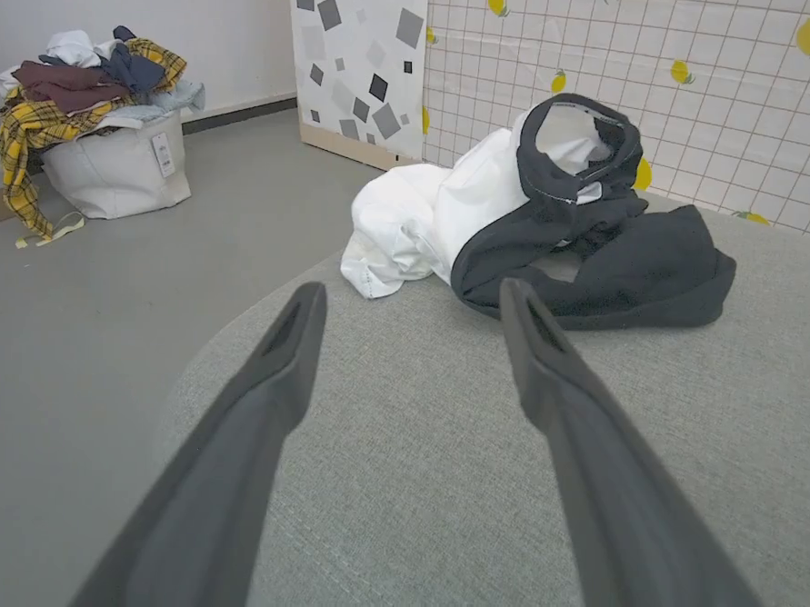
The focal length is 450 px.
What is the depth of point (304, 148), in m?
1.69
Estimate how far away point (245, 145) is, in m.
1.71
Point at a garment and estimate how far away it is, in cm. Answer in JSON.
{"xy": [72, 85], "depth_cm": 99.7}
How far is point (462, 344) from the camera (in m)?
0.30
